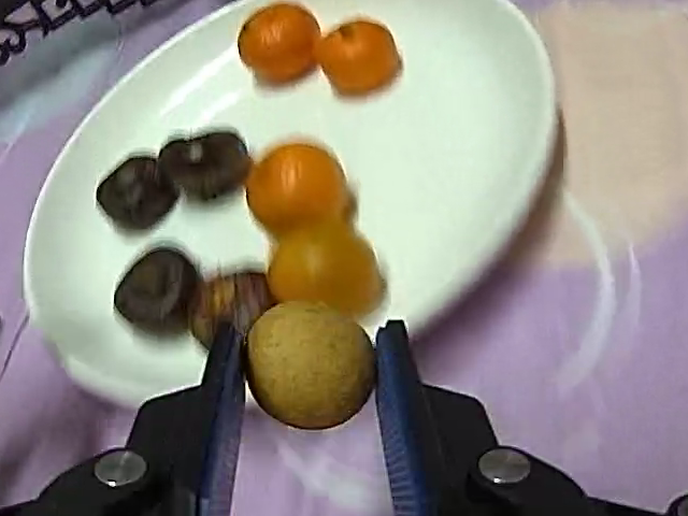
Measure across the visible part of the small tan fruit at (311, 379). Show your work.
Actual span ≈ 2.3 cm
Endpoints: (311, 302), (311, 429)
Apparent span = 429 − 302 = 127 px
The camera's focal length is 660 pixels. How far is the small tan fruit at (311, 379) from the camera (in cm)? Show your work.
Depth = focal length × actual span / apparent span = 660 × 2.3 / 127 = 12.0 cm
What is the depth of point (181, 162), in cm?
29.8
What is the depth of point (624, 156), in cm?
24.3
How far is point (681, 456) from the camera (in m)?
0.162
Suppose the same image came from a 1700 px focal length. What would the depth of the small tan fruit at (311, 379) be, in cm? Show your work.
Depth = focal length × actual span / apparent span = 1700 × 2.3 / 127 = 30.8 cm
